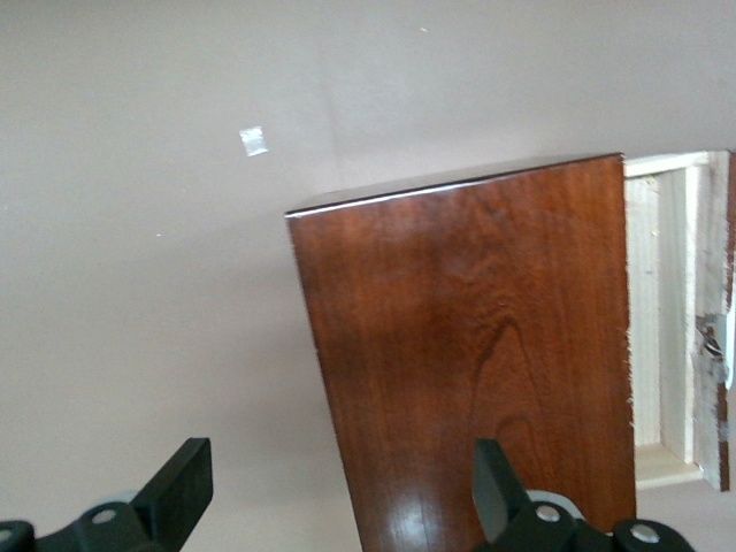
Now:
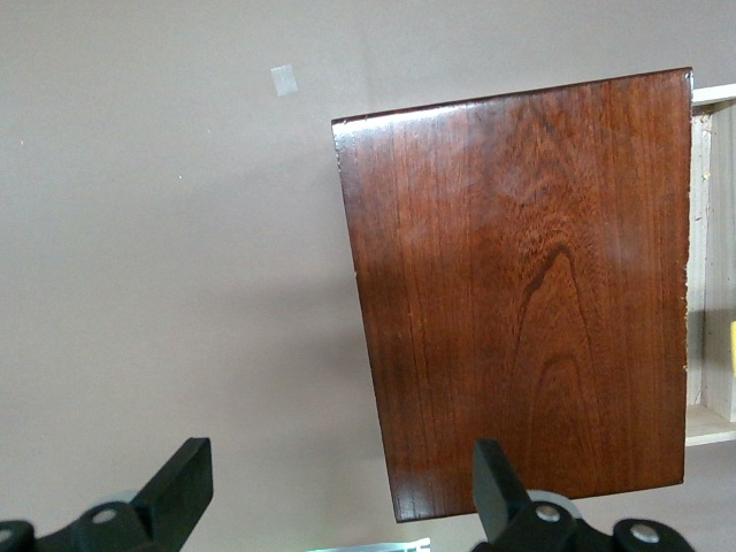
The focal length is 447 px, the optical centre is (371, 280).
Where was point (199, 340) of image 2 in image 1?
[185, 386]
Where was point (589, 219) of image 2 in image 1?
[534, 293]
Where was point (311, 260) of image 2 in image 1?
[288, 308]
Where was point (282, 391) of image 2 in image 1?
[266, 431]
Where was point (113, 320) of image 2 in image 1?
[101, 370]
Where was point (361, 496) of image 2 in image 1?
[347, 526]
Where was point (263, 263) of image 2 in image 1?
[242, 313]
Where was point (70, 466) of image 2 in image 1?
[67, 507]
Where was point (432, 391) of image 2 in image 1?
[394, 453]
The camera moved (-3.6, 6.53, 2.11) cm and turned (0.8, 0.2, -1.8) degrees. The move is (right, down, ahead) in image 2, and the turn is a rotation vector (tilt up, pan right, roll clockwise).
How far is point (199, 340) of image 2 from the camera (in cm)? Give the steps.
In image 1: (185, 386)
Lens distortion: small
With the camera's turn undone = (185, 386) rotated by (-0.8, -0.2, 1.8) degrees = (179, 387)
Parallax in y = 387 - 340 = 47 px
Pixels from centre = 387 - 280 = 107 px
Depth = (focal length * move down - pixels from centre * move ahead) / parallax = (447 * 6.53 - 107 * 2.11) / 47 = (2918.91 - 225.77) / 47 = 2693.14 / 47 = 57.3 cm
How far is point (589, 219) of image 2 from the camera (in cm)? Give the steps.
In image 1: (534, 293)
Lens distortion: small
With the camera's turn undone = (534, 293) rotated by (-0.8, -0.2, 1.8) degrees = (532, 304)
Parallax in y = 304 - 219 = 85 px
Pixels from centre = 304 - 280 = 24 px
Depth = (focal length * move down - pixels from centre * move ahead) / parallax = (447 * 6.53 - 24 * 2.11) / 85 = (2918.91 - 50.64) / 85 = 2868.27 / 85 = 33.7 cm
